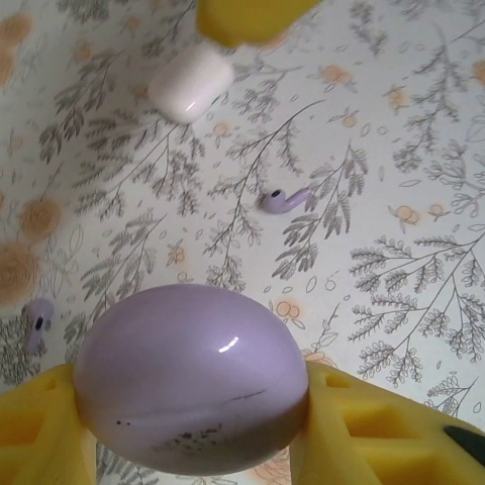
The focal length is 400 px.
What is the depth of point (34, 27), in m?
0.321
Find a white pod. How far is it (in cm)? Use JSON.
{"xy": [188, 85], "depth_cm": 26.8}
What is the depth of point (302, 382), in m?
0.073
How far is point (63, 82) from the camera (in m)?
0.301
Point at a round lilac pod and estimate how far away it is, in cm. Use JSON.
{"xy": [191, 379], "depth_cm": 6.7}
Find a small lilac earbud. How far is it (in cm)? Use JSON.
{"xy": [276, 202], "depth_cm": 24.4}
